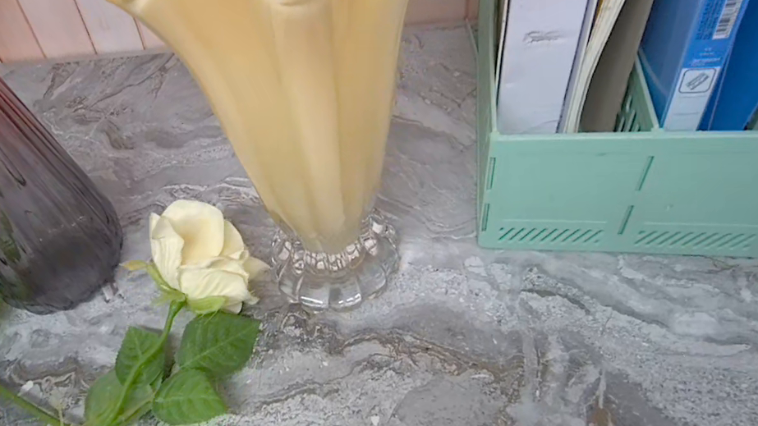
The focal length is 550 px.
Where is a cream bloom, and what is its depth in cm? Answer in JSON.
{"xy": [206, 264], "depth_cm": 35.1}
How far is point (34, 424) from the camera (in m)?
0.367
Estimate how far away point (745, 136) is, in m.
0.276
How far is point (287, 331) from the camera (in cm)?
37.0
